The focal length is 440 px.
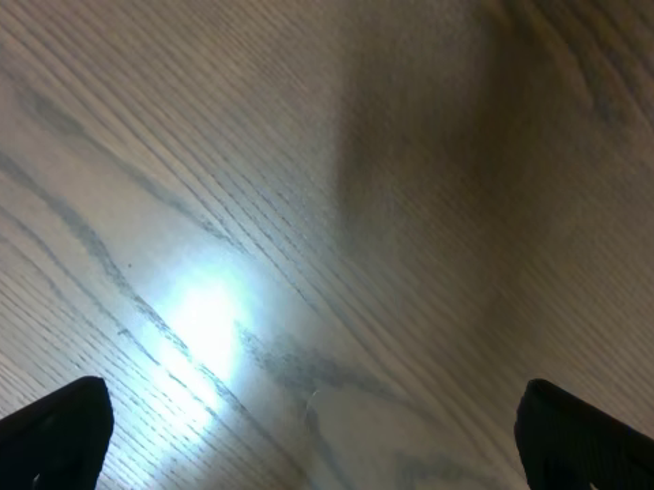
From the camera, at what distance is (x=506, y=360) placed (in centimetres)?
25.9

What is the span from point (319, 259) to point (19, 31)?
204 mm

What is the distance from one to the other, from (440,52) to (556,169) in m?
0.089

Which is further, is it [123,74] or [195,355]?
[195,355]

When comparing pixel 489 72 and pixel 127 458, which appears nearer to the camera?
pixel 489 72

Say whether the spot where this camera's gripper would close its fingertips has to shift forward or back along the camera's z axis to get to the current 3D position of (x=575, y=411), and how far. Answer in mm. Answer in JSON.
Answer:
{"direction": "back", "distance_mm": 17}

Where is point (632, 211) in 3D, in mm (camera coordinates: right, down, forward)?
(168, -18, 248)

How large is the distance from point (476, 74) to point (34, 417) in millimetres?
240

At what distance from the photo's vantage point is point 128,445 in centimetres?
26.4

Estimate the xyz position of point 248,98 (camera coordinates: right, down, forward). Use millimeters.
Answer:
(-42, -79, 236)

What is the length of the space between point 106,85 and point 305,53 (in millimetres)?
109

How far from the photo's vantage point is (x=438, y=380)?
0.854ft

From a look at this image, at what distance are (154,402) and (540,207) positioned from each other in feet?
0.817

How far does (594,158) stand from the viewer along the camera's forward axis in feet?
0.799

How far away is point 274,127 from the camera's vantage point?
0.782 feet

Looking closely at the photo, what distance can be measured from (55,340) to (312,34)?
22.9 cm

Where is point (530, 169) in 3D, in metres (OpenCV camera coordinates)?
(0.110, -0.041, 0.244)

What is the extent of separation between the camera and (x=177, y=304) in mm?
252

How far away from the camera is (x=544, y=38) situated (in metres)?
0.235

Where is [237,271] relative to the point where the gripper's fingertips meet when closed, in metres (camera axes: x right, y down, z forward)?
(-0.046, -0.019, 0.154)

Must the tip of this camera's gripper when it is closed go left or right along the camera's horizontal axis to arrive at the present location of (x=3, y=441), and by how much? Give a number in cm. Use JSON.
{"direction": "left", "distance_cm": 4.4}

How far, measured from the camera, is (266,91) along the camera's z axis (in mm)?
236

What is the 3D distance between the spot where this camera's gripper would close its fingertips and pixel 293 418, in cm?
18.2

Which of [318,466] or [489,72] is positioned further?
[318,466]

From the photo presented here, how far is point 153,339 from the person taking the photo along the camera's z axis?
0.254m
